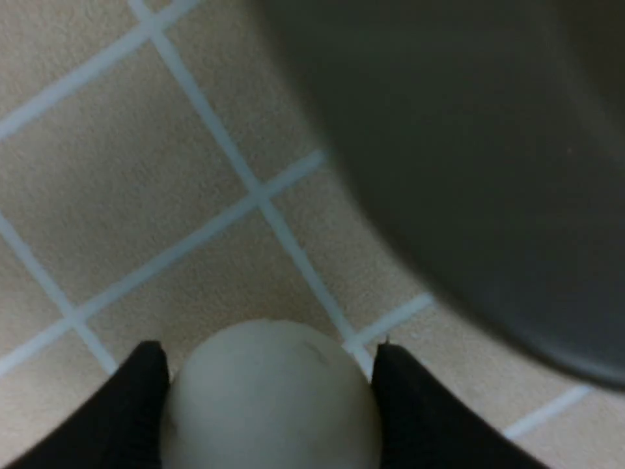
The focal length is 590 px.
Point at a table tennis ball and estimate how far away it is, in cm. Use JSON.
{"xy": [270, 406], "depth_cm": 9.5}
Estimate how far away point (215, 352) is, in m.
0.105
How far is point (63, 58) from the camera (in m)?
0.120
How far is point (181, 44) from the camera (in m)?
0.121
